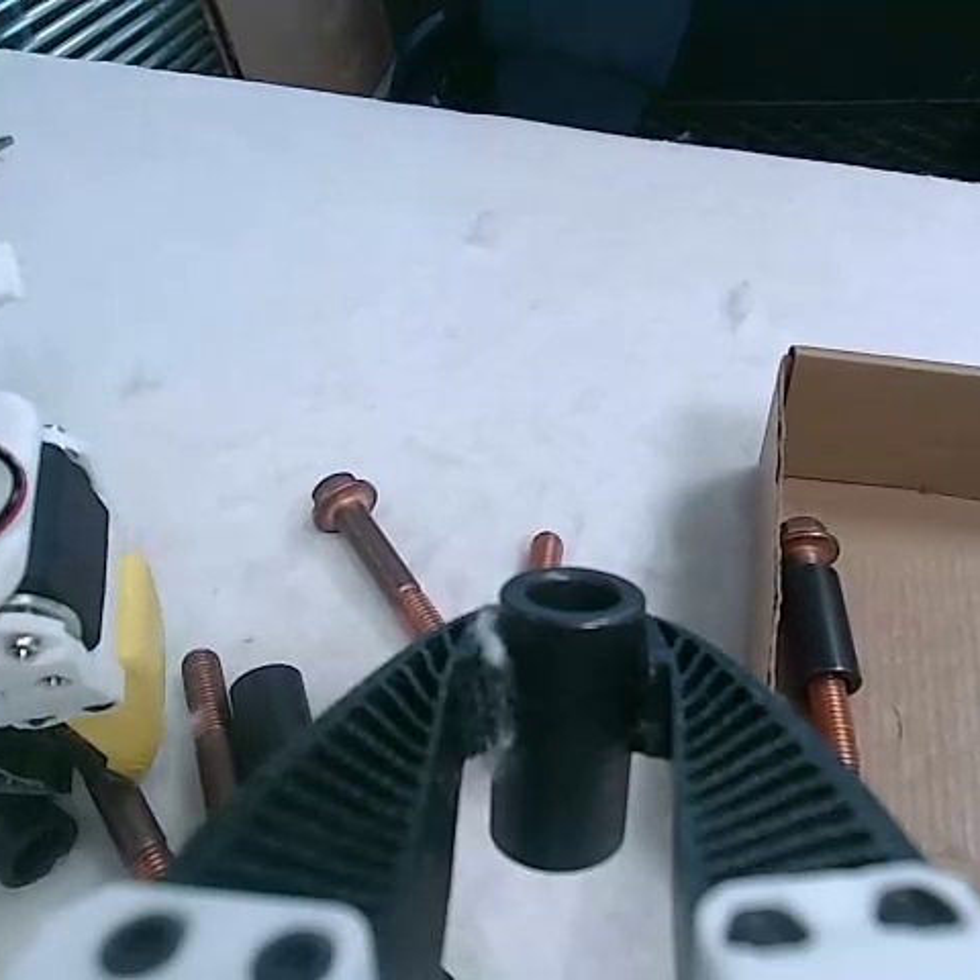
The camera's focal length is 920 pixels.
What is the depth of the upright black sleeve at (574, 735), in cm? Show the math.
True size ≈ 4.1 cm
Opposite edges: (569, 871), (581, 569)
Apparent size = sqrt((581 - 569)^2 + (871 - 569)^2) = 302 px
Distance from the camera = focal length * true size / apparent size = 920 * 4.1 / 302 = 12.5 cm
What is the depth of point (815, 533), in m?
0.263
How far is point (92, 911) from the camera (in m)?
0.073
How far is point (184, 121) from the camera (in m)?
0.448
